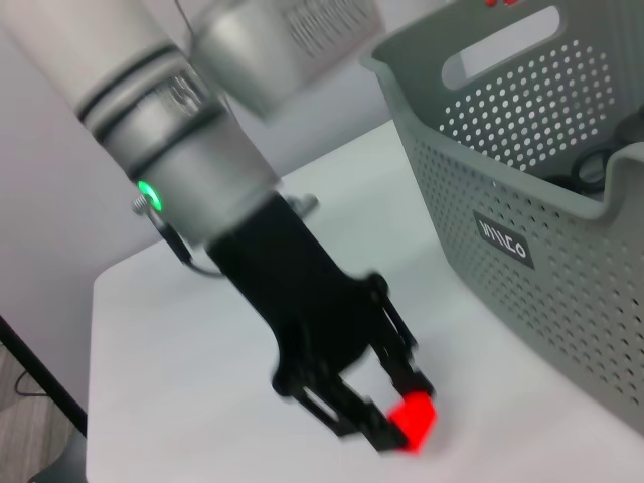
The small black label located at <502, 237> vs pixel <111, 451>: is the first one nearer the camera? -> Yes.
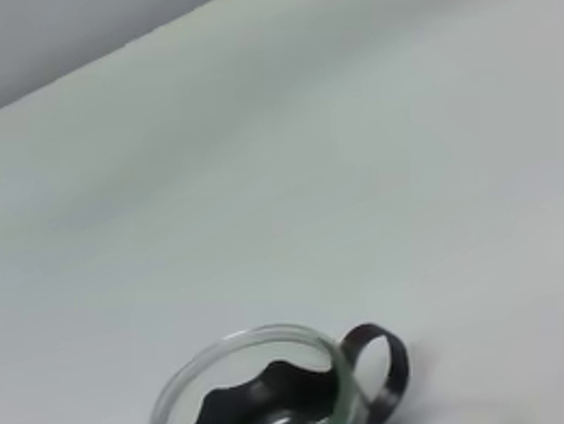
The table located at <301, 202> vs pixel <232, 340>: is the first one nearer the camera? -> No.
